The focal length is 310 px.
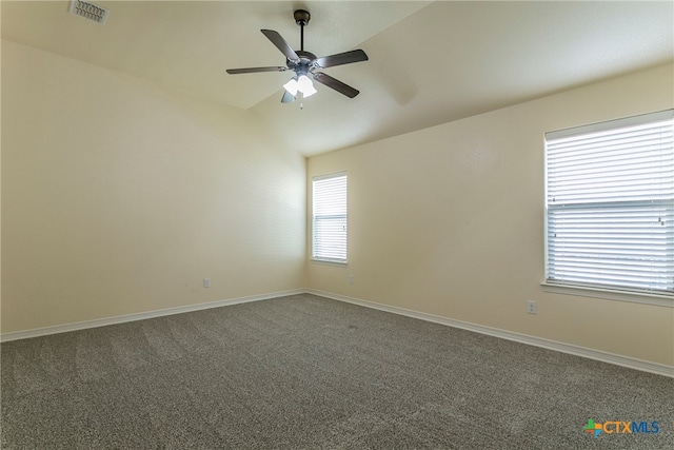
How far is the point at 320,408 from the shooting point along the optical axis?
202 cm

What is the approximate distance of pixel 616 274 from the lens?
2.73 metres

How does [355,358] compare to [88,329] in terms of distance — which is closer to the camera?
[355,358]

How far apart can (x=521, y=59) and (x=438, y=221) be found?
185 cm

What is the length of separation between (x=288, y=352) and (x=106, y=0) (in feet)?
11.2

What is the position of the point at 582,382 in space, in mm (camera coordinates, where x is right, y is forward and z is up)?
(1858, 2371, -1186)

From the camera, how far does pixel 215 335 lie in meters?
3.39

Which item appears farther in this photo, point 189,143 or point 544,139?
point 189,143

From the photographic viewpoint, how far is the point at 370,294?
470 centimetres

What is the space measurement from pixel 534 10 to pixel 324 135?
9.99 ft

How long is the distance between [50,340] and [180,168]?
7.86 feet

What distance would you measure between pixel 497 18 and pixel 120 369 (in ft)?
13.6

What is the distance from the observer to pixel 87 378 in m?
2.39

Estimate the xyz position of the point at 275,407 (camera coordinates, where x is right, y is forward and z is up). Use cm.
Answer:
(-40, 202, -117)

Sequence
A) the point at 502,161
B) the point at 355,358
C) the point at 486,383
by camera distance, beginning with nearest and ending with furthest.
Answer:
the point at 486,383 < the point at 355,358 < the point at 502,161

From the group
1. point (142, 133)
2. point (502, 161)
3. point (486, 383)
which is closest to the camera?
point (486, 383)

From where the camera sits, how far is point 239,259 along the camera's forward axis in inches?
192

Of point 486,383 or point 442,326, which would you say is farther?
point 442,326

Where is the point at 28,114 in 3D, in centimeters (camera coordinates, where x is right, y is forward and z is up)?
(-325, 331, 117)

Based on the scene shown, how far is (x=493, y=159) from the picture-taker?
343 centimetres

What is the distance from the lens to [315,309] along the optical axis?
4.51 m

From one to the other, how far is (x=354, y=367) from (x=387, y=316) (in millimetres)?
1622

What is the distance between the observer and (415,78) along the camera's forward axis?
10.9 ft
